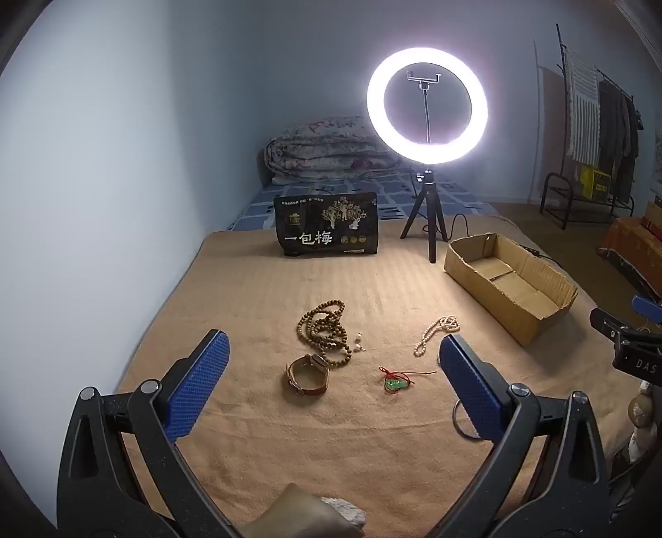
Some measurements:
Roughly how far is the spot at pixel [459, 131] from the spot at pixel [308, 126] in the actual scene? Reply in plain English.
The 3D distance between the spot at pixel [459, 131] and the spot at pixel [308, 126] comes to 90.6 cm.
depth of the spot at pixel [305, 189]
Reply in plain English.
The camera's distance to the spot at pixel [305, 189] comes out to 117.6 cm.
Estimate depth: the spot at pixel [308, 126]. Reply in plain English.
The spot at pixel [308, 126] is at a depth of 115.7 cm.
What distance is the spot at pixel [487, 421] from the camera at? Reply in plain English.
In camera coordinates, the spot at pixel [487, 421] has a depth of 6.0 cm.
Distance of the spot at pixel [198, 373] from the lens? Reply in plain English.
The spot at pixel [198, 373] has a depth from the camera of 7.9 cm.
